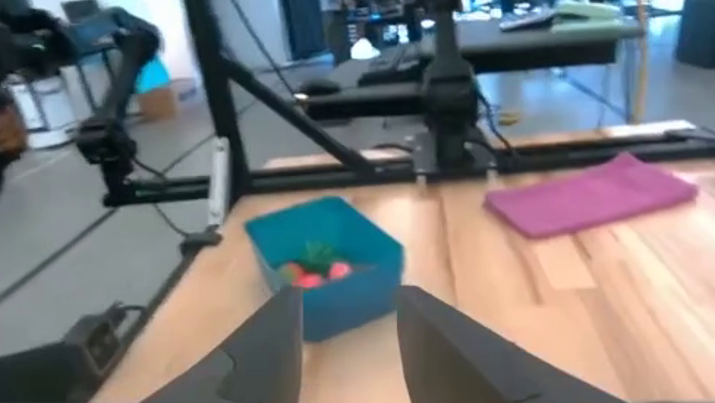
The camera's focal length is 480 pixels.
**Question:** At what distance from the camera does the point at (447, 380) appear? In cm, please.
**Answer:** 7.8

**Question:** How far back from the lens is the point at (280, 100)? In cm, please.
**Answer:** 75.1

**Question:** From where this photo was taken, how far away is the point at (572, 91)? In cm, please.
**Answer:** 349.3

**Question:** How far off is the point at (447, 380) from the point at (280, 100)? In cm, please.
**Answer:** 71.3

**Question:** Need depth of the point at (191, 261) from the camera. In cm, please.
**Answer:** 62.4

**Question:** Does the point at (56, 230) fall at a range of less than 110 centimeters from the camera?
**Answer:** Nope

